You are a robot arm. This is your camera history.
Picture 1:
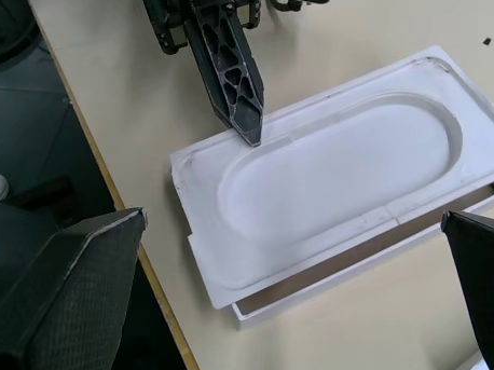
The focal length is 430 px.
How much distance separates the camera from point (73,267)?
2.6 inches

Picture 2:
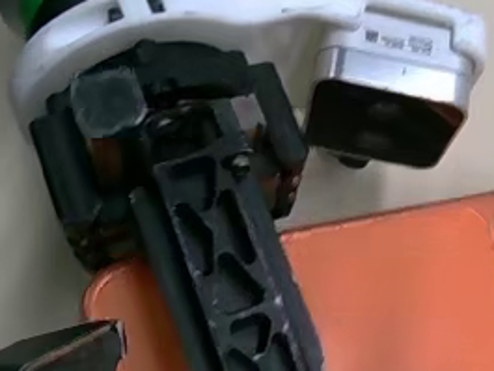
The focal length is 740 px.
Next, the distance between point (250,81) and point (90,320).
2.7 inches

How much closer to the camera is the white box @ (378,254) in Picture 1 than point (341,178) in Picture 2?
2.1 inches

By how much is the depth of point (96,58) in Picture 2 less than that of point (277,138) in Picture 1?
2.2 inches

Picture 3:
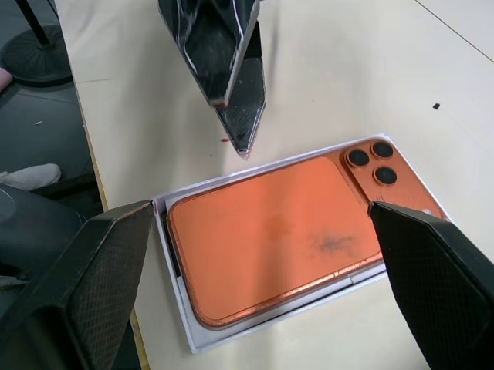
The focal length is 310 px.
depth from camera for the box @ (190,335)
6.5 inches

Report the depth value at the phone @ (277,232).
7.5 inches

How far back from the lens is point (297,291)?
6.8 inches

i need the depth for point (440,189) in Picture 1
8.0 inches

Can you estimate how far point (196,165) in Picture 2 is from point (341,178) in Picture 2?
4.2 inches

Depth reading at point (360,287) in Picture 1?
8.0 inches

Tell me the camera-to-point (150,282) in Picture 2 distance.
6.9 inches

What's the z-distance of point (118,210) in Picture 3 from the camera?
3.3 inches

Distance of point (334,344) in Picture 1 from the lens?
7.9 inches

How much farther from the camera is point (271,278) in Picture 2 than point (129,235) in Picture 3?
2.8 inches

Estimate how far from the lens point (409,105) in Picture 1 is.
9.2 inches

